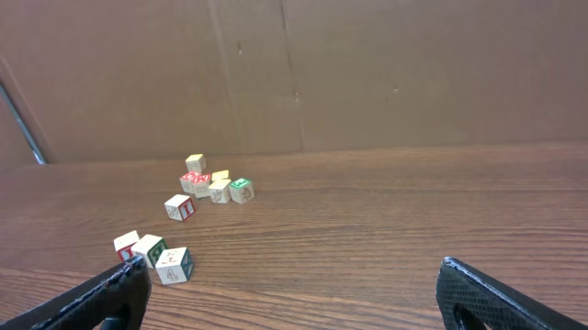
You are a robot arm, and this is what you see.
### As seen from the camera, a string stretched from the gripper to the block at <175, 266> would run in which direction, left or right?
left

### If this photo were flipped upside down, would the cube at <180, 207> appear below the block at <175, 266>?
yes

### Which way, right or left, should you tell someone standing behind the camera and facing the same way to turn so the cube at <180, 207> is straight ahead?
left

